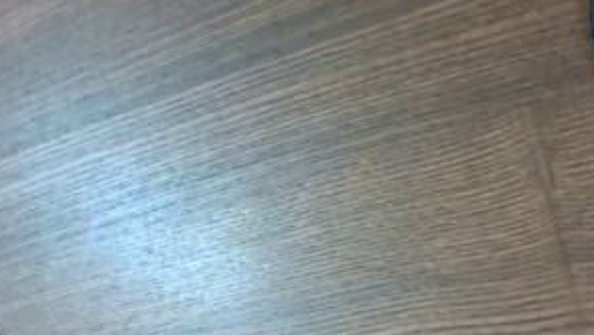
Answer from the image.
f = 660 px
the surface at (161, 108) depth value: 0.285 m
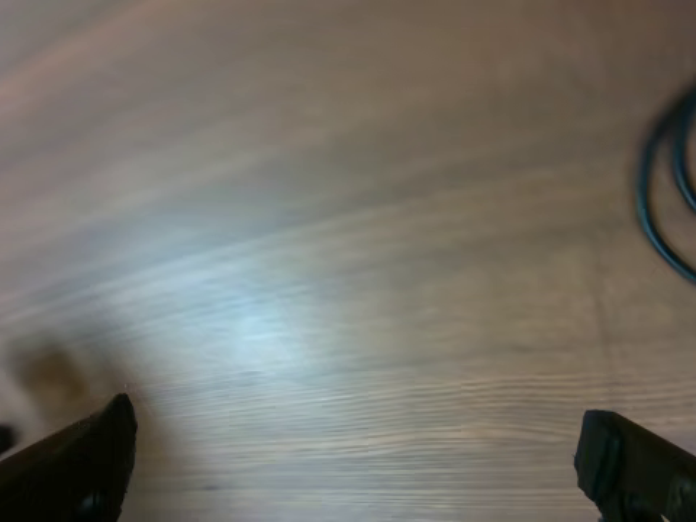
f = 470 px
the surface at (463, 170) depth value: 0.282 m
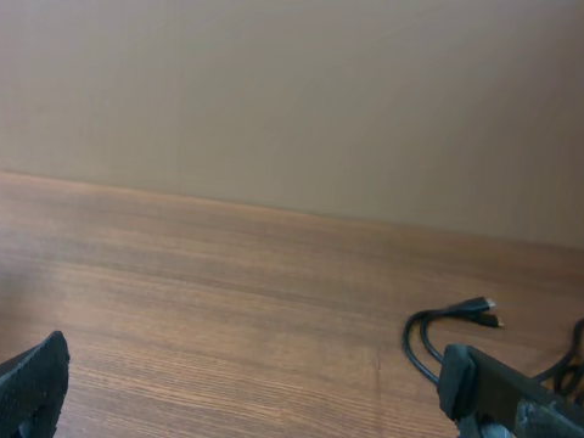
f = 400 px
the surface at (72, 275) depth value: 0.411 m
